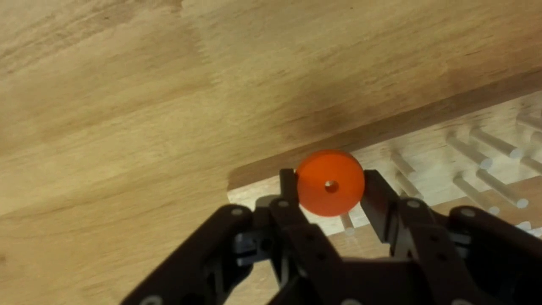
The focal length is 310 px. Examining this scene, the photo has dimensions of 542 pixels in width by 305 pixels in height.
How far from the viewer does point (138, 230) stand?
22.7 centimetres

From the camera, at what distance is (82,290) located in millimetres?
248

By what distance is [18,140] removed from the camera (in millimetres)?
203

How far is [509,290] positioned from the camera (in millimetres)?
102

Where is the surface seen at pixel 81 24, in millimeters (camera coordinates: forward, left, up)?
(178, 109, 74)

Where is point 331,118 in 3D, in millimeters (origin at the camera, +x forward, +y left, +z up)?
(195, -37, 22)

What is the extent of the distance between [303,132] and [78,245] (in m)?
0.19

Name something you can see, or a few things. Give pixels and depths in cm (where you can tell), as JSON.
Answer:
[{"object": "wooden board", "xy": [250, 192], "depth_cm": 20.1}, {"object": "orange ring", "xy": [330, 203]}]

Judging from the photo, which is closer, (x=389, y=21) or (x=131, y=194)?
(x=389, y=21)

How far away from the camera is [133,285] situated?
0.24 m

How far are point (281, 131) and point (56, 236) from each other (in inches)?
7.26

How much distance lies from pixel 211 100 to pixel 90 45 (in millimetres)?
76

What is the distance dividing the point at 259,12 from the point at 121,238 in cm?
18.4

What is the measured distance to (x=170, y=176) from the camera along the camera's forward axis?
0.691 ft

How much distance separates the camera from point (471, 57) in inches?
7.10

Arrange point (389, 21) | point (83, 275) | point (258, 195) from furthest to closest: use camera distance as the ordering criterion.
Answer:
point (83, 275) > point (258, 195) > point (389, 21)

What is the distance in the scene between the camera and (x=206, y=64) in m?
0.18

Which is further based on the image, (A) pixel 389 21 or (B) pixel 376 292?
(A) pixel 389 21
